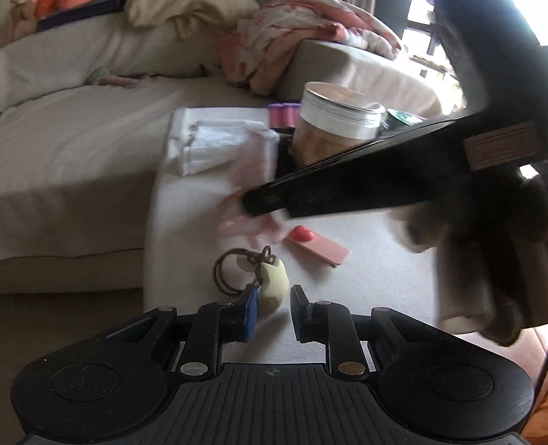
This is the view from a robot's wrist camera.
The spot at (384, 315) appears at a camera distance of 0.09 metres.
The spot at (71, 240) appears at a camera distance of 0.42 metres.
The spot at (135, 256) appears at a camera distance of 0.51 metres.
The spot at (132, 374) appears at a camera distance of 0.05 metres.
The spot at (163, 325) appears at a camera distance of 0.08 metres.
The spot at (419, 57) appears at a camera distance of 1.76 metres.
